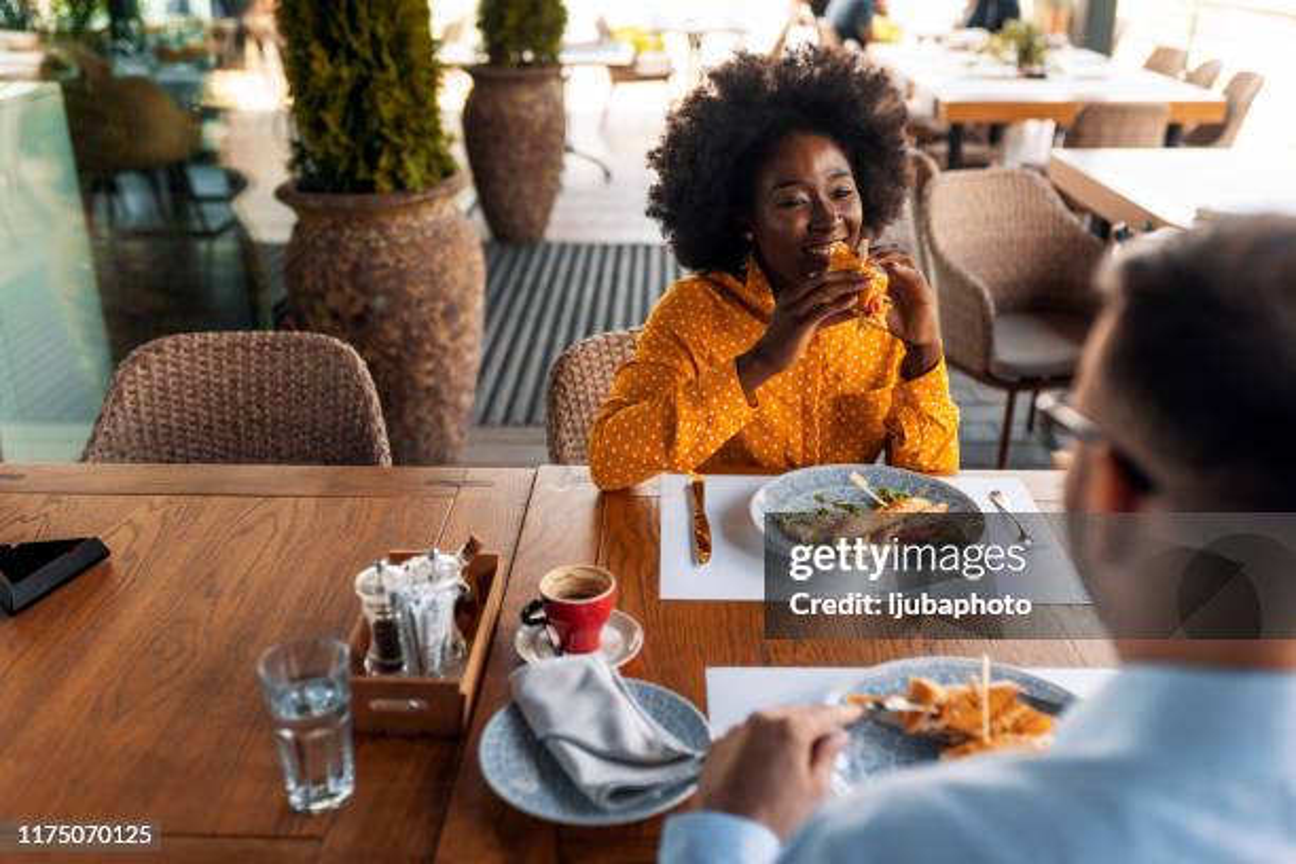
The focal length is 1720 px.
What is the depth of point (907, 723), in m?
1.570
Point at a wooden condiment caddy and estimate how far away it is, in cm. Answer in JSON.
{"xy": [430, 691], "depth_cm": 158.4}
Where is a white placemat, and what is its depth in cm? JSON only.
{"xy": [748, 543], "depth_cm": 194.7}
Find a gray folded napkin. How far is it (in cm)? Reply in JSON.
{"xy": [600, 731], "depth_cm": 154.7}
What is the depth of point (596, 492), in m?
2.100
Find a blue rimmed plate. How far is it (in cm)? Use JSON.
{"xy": [918, 748], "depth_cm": 155.9}
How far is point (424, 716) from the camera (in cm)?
160.0
